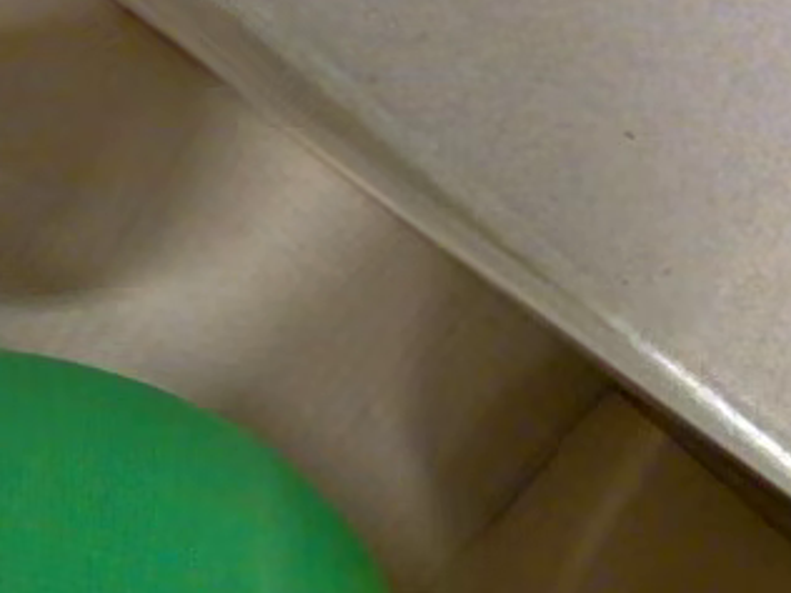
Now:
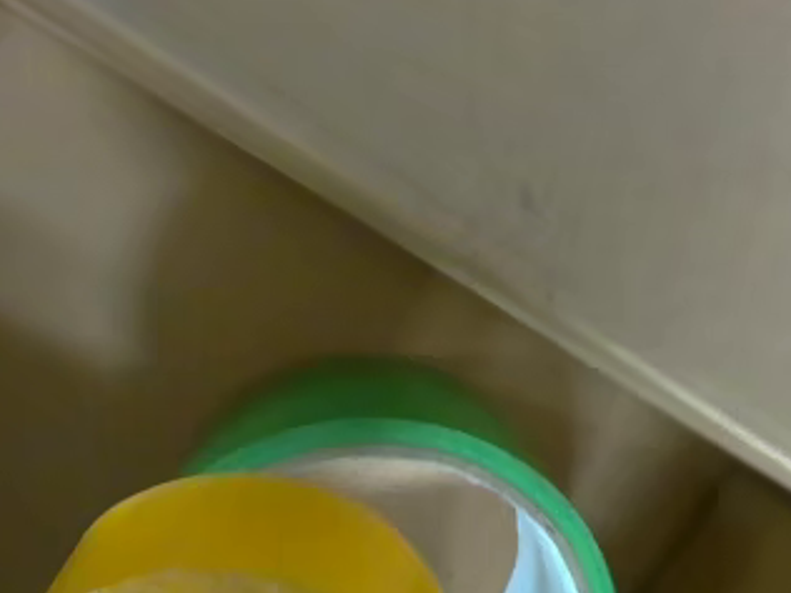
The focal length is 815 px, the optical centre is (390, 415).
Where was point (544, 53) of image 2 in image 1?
out of view
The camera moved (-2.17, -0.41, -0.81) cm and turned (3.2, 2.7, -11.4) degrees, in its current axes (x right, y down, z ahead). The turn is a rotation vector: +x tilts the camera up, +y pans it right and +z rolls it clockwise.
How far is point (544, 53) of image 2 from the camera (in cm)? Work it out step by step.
Match in image 1: out of view, so can't triangulate
Estimated depth ≈ 16.1 cm
